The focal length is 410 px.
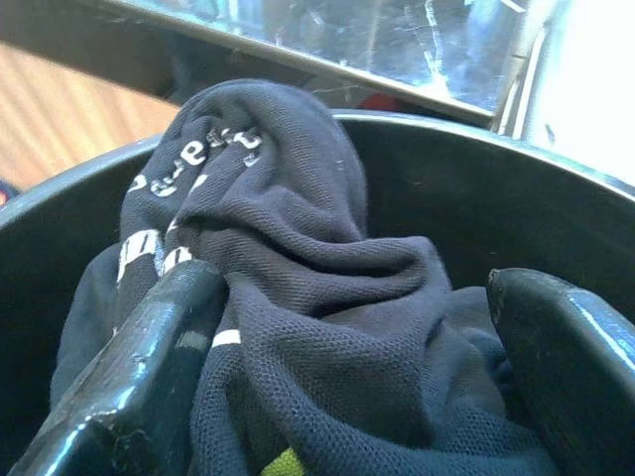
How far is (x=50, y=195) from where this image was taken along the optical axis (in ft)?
0.457

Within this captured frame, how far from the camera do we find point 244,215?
0.330ft

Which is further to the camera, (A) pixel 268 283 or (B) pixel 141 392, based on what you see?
(A) pixel 268 283

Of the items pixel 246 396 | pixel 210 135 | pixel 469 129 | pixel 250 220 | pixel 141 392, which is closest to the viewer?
pixel 141 392

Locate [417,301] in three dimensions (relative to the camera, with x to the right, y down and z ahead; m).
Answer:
(0.022, 0.014, 0.091)

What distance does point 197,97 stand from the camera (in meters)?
0.142

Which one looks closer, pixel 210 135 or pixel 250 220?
pixel 250 220

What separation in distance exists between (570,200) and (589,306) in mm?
110

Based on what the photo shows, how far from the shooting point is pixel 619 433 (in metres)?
0.060

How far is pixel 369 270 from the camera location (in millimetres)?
101

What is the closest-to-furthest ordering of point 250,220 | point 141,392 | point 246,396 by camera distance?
1. point 141,392
2. point 246,396
3. point 250,220

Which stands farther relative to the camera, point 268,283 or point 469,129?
point 469,129

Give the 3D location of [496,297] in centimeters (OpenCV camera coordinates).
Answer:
(4.3, 1.4, 9.9)

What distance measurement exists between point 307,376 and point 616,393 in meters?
0.049

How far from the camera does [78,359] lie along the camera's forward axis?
115 mm

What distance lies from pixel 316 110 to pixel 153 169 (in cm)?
5.8

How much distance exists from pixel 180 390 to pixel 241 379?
13 mm

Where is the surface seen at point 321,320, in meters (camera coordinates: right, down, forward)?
(0.000, 0.017, 0.085)

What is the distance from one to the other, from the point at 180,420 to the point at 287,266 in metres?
0.040

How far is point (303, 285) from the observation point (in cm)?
9.1

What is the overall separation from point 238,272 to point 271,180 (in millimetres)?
31

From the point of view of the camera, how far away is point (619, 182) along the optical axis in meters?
0.150

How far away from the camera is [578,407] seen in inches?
2.71
